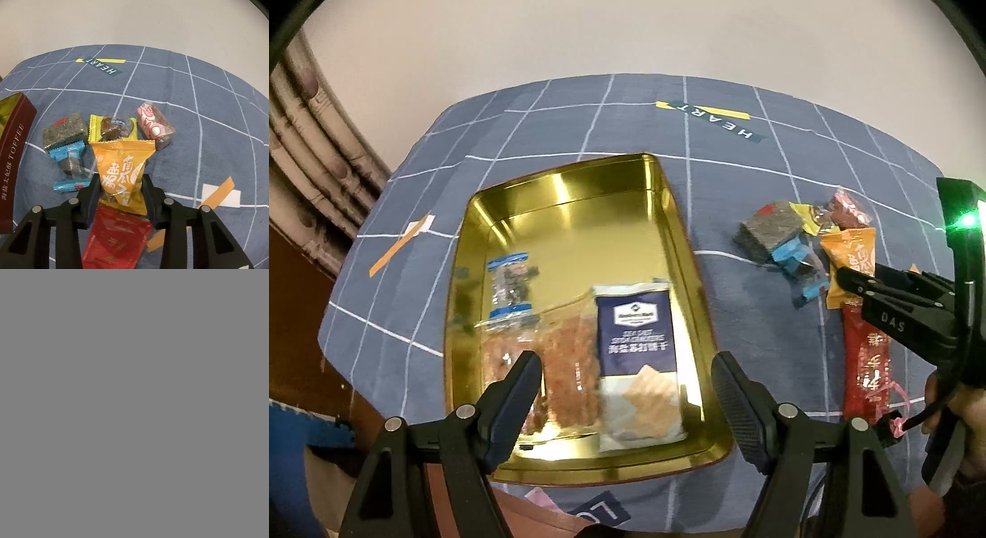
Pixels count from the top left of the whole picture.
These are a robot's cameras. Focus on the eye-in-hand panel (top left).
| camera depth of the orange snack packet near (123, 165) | 4.3 inches |
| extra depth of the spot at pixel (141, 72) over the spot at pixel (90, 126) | 3.6 inches |
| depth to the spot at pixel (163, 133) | 5.0 inches |
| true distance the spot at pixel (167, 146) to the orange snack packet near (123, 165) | 2.7 inches |
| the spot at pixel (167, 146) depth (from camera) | 6.0 inches |
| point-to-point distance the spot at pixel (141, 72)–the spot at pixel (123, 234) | 10.5 inches |
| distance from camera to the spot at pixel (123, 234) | 3.6 inches |
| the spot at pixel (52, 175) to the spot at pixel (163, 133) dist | 5.5 inches |
